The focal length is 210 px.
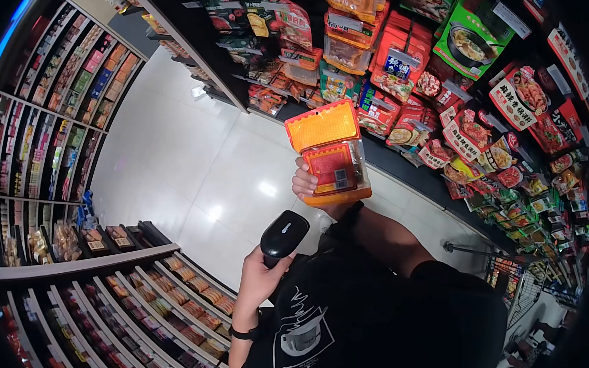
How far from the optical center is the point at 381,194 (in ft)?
5.019

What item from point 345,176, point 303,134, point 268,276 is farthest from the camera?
point 303,134

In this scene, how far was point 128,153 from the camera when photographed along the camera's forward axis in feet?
6.077

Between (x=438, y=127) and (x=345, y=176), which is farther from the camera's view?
(x=438, y=127)

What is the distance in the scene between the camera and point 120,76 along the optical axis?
1724mm

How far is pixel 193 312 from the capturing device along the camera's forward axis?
1108 millimetres

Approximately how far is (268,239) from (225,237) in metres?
1.562

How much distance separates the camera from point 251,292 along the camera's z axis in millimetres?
340

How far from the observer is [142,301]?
0.860 metres

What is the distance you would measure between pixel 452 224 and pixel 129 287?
2.431 m

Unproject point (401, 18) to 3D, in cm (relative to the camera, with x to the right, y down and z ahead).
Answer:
(41.6, -62.6, 52.8)

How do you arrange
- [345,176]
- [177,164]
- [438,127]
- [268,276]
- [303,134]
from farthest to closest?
[177,164], [438,127], [303,134], [345,176], [268,276]

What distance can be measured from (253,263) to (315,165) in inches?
9.86

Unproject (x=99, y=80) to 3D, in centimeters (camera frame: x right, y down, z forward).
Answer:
(-232.2, -125.7, 143.0)

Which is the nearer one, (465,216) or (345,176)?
(345,176)

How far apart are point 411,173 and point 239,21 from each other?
5.011 feet

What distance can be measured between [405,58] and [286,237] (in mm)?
578

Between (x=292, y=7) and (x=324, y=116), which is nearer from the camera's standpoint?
(x=324, y=116)

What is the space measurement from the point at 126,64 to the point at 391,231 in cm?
312.9

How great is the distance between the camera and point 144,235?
1553 millimetres

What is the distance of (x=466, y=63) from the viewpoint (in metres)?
0.377

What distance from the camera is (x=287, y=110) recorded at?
5.271 feet

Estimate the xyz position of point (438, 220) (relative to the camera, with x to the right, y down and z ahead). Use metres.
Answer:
(1.191, 0.296, 1.408)
